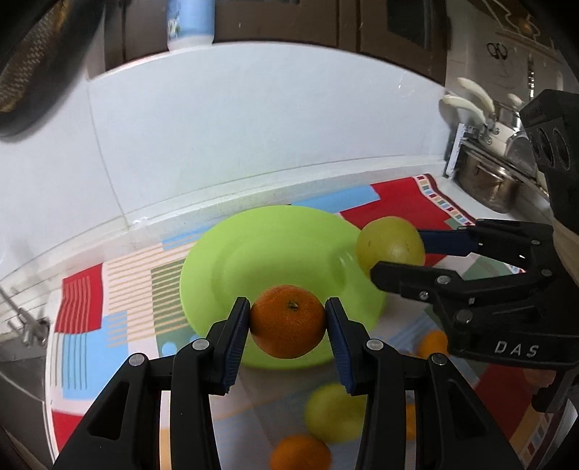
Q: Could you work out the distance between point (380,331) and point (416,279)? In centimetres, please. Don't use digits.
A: Eleven centimetres.
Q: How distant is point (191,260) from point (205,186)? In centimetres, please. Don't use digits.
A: Ten centimetres.
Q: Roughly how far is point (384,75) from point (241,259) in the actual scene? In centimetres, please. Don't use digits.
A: Thirty-seven centimetres.
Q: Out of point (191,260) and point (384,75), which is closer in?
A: Point (191,260).
